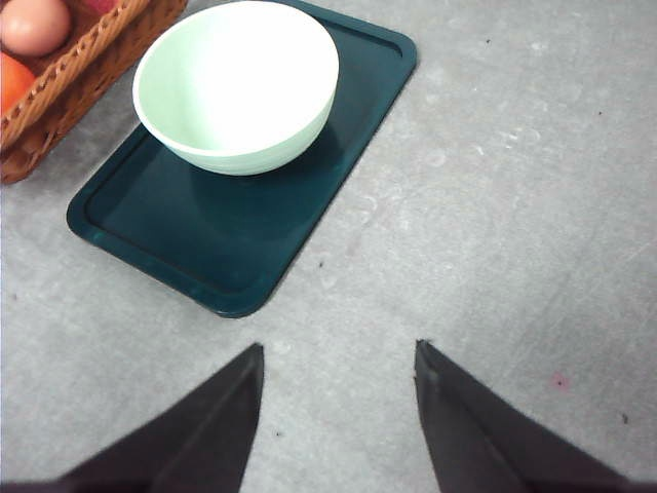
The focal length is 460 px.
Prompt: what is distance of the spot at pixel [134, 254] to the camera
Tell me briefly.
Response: Somewhere near 30.9 centimeters.

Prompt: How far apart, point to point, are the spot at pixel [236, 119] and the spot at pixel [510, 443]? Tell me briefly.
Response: That's roughly 32.1 centimeters.

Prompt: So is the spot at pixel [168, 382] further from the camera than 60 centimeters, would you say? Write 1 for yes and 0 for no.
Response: 0

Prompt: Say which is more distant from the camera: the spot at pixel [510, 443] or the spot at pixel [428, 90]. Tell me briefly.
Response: The spot at pixel [428, 90] is the more distant one.

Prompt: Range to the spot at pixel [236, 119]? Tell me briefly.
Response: 35.2 centimeters.

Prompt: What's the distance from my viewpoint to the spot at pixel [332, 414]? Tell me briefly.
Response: The spot at pixel [332, 414] sits about 26.7 centimeters away.

